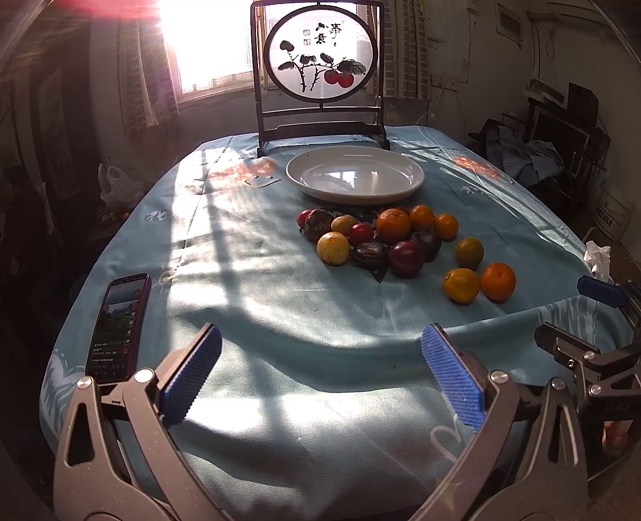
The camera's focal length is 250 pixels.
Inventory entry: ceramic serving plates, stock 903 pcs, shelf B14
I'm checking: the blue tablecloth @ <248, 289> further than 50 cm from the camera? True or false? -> False
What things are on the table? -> A plate, assorted fruit, a phone and a framed round decoration
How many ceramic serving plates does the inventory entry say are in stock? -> 903 pcs
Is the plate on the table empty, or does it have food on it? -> The plate is empty.
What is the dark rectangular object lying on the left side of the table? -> A phone
